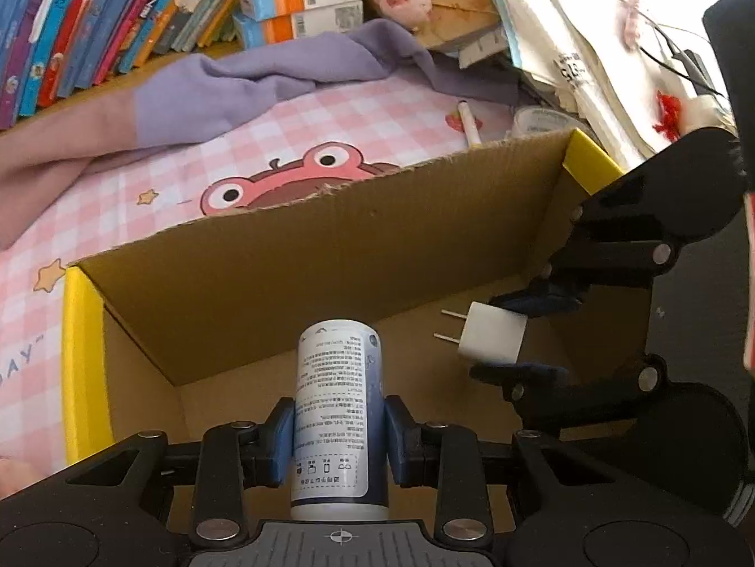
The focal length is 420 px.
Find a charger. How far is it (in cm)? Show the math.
Location: (491, 333)
Opposite edges: (472, 360), (487, 305)
Size in the image = √((487 - 472)² + (360 - 305)²) = 57 px
True size ≈ 2.6 cm
Depth = focal length × true size / size in the image = 420 × 2.6 / 57 = 19.2 cm
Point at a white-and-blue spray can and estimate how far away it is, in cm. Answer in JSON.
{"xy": [339, 417], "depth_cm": 12.7}
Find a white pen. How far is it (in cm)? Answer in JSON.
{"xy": [468, 123], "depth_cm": 35.9}
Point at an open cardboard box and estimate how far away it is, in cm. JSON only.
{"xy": [341, 254], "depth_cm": 18.8}
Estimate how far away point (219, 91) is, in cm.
35.5
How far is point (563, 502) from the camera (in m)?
0.062
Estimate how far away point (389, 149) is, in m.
0.351
